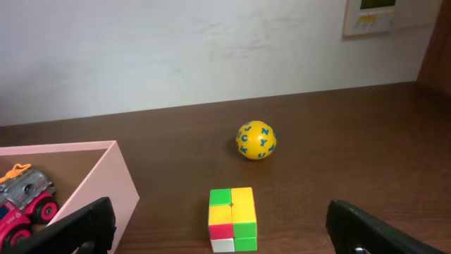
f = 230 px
Q: Nudging the box near (x=61, y=159) so it sits nearer the image's vertical centre line means moving it which way, left or right? Format: JSON
A: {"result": "right"}
Q: The box near (x=61, y=159) never gets reached by a sideways scan starting at the image centre if the scan goes which way, left or right? Format: JSON
A: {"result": "right"}
Q: If a depth image from this camera shows near things brighter, would the colour cube near (x=232, y=217) appear darker than the ball near (x=256, y=140)? Format: JSON
A: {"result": "no"}
